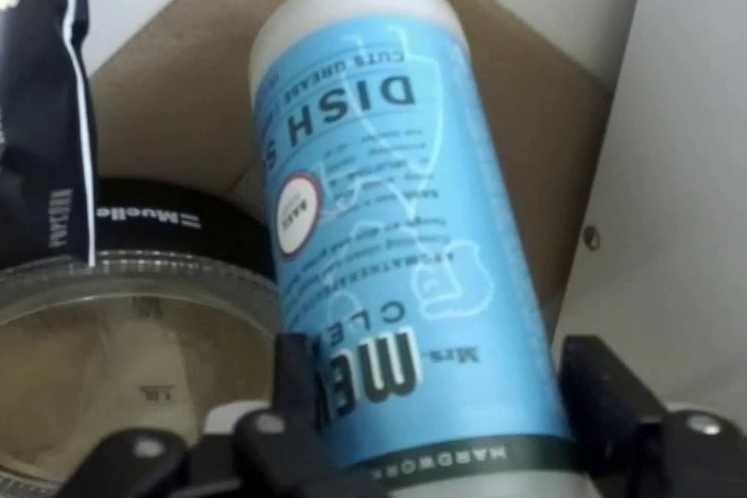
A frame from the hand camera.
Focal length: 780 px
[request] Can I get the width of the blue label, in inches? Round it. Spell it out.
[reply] two inches
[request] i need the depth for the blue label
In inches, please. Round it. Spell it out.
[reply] six inches
